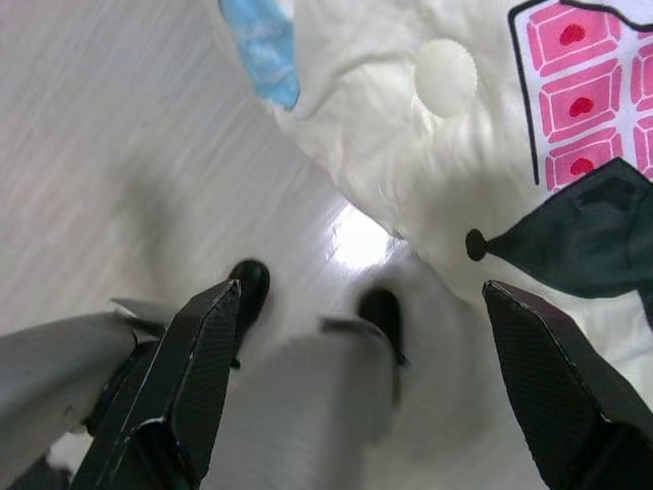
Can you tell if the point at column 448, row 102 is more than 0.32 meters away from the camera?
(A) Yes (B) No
(B) No
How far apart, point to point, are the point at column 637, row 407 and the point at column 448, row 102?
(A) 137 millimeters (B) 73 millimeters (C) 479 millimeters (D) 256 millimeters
(A) 137 millimeters
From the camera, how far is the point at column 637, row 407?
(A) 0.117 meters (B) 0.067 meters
(B) 0.067 meters
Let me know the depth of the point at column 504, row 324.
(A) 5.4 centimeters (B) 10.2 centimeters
(B) 10.2 centimeters
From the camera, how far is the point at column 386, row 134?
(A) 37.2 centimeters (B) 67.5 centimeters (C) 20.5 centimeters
(C) 20.5 centimeters
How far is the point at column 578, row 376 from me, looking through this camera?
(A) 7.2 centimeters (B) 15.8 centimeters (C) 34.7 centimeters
(A) 7.2 centimeters
